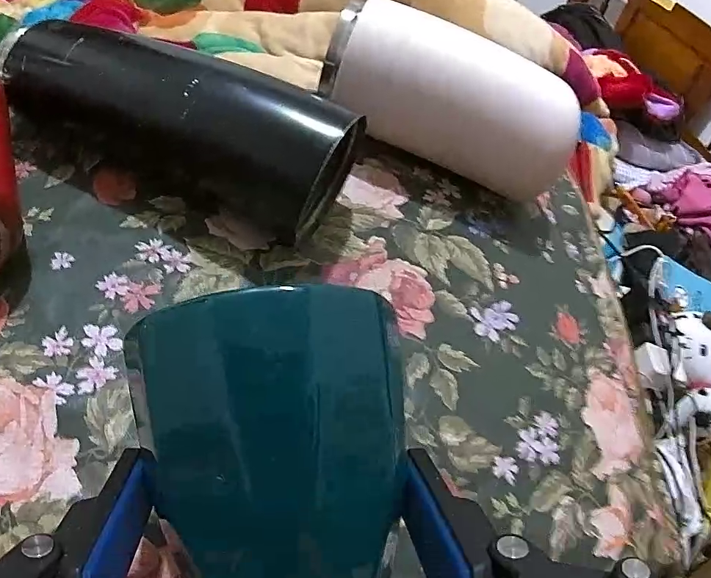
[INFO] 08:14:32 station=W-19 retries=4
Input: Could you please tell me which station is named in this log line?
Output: The station is W-19.
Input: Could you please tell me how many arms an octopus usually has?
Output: An octopus usually has eight arms.
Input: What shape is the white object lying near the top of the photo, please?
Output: It is a cylinder with a rounded end.
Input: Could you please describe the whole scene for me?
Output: A gripper with blue and black jaws holds a dark teal cup above a surface with a floral pattern. A black cylinder and a white one lie on their sides beyond it, near a colourful blanket. Clothes, cables and other items are piled up on the right.
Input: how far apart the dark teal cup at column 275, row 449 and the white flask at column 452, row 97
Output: approx. 198 mm
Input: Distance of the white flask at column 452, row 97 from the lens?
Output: approx. 216 mm
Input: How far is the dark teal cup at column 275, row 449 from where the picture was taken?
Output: approx. 82 mm
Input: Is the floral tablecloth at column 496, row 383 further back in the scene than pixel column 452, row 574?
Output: yep
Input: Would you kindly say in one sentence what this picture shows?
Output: It shows a gripper holding a teal cup over a flowery cloth, with two cylindrical containers lying nearby in a cluttered room.
